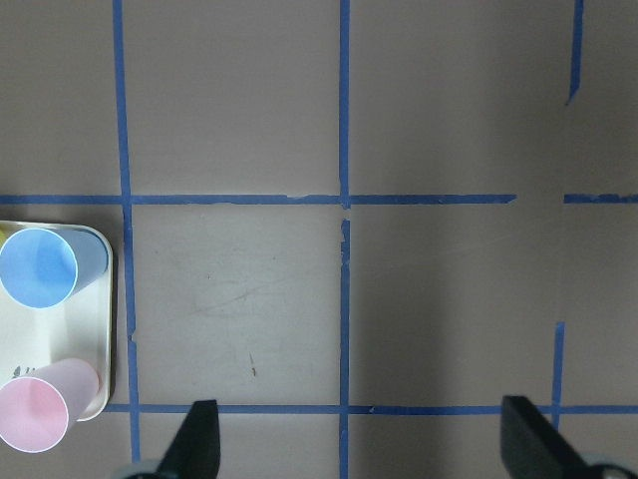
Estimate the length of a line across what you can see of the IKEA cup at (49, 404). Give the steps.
Physical span ≈ 7.1 cm
Edge pixels: (16, 378), (72, 423)
Span in the image = √((72 - 16)² + (423 - 378)²) = 72 px
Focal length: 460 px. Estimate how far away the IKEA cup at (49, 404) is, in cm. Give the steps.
Depth = focal length · physical span / span in the image = 460 · 7.1 / 72 = 45.4 cm
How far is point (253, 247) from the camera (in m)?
0.510
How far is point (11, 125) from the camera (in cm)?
49.8
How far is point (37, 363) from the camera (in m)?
0.525
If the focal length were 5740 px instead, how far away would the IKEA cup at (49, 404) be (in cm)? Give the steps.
Depth = focal length · physical span / span in the image = 5740 · 7.1 / 72 = 566.0 cm
